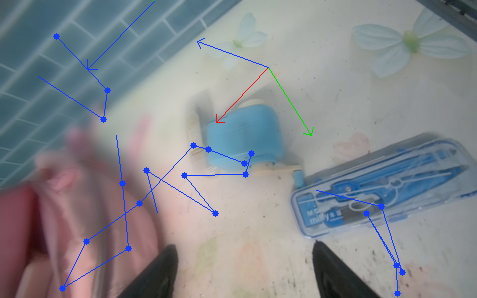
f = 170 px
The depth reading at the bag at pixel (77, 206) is twenty-two centimetres.
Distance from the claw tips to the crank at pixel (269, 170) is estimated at ten centimetres.
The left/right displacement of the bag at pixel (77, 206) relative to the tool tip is twenty-two centimetres left.
